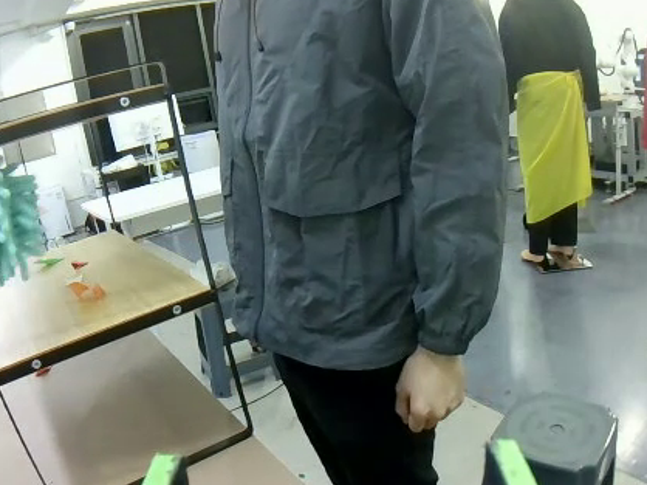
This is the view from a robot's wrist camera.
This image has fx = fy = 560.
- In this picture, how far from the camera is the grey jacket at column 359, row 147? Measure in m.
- That's 0.619 metres.
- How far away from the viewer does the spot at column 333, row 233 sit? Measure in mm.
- It's roughly 655 millimetres from the lens.
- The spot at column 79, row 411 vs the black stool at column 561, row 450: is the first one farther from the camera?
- No
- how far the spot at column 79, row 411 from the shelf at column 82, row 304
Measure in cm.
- That's roughly 20.1 centimetres.
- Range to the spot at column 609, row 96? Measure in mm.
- 3663 millimetres from the camera.
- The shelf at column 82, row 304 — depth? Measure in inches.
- Around 19.8 inches.
